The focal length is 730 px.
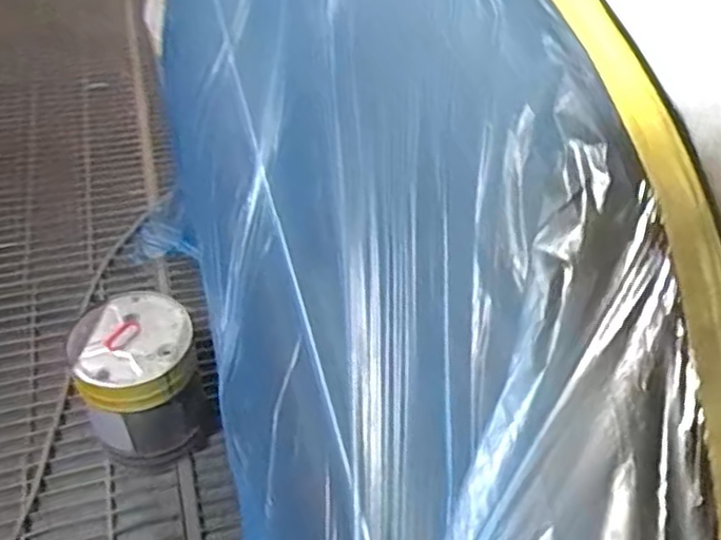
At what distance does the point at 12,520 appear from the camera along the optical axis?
4.971 feet

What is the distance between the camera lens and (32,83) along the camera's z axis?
2402 mm

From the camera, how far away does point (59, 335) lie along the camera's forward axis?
1.860 metres

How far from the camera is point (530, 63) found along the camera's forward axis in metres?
0.560

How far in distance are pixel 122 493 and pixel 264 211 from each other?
0.962 meters

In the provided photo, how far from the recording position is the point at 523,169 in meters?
0.550

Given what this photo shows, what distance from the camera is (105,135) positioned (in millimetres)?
2337

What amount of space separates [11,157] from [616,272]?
2.205 metres

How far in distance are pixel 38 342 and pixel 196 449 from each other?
53.3 cm

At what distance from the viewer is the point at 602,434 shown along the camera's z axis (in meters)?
0.426

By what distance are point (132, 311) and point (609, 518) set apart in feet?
4.186

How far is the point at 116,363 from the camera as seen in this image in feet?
4.706

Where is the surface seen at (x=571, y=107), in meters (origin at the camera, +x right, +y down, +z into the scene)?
(0.150, -0.116, 0.515)

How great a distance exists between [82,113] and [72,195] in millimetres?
317

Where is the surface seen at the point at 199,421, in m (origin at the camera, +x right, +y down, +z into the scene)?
(-0.373, 0.351, 1.684)

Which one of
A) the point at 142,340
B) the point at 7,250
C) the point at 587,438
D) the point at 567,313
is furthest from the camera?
the point at 7,250

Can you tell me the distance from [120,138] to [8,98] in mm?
387

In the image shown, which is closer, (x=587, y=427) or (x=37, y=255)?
(x=587, y=427)

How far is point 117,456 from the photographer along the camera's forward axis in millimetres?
1631

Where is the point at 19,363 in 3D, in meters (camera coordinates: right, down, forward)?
(-0.842, 0.230, 1.792)

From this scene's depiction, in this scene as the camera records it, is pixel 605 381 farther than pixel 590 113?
No

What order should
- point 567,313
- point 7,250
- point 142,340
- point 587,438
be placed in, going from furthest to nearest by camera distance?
point 7,250 → point 142,340 → point 567,313 → point 587,438
